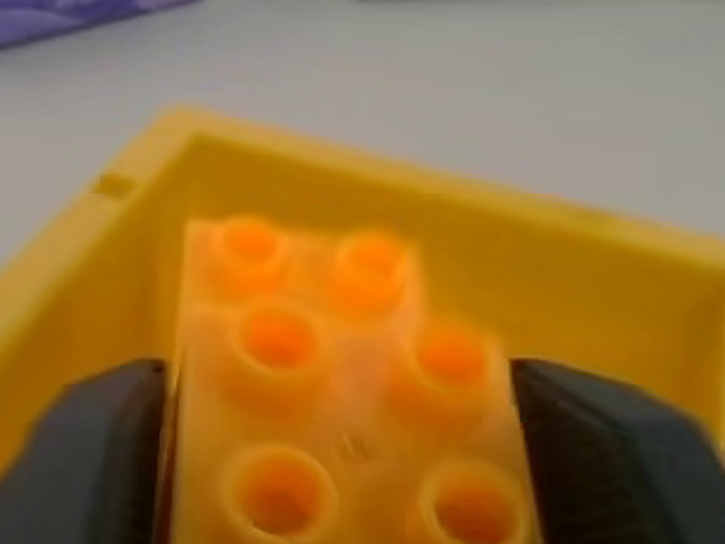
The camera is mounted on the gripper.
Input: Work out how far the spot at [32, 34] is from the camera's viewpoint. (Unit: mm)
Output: about 378 millimetres
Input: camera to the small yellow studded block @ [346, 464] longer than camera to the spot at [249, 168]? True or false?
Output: false
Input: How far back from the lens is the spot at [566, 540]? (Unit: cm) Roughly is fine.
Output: about 9 centimetres
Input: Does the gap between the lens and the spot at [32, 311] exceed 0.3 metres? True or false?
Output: false
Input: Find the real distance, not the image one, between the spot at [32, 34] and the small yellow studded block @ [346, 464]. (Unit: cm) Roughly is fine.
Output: about 34 centimetres
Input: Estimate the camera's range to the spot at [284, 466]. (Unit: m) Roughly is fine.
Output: about 0.09 metres
